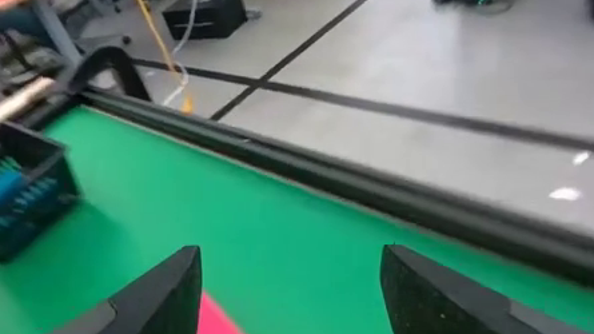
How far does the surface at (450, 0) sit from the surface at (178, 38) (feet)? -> Around 5.7 feet.
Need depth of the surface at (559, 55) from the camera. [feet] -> Depth: 6.0 feet.
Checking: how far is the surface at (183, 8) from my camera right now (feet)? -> 9.6 feet or so.
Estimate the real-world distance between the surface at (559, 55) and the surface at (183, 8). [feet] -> Straight line: 7.3 feet.
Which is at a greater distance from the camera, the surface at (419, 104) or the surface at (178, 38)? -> The surface at (178, 38) lies farther out.
